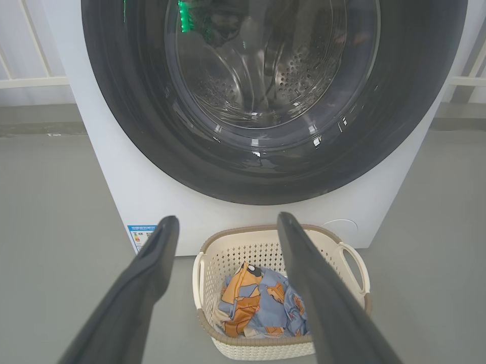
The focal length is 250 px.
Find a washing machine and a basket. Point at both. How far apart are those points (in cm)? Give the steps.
Washing machine: at (258, 101), depth: about 43.2 cm
Basket: at (245, 244), depth: about 53.8 cm
Gap across the image: about 27.5 cm
Depth gap = 53.8 - 43.2 = 10.6 cm
Distance = sqrt(gap across the image^2 + depth gap^2) = sqrt(27.5^2 + 10.6^2) = 29.5 cm
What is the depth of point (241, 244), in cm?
53.6
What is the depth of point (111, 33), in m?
0.290
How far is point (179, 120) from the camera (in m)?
0.378
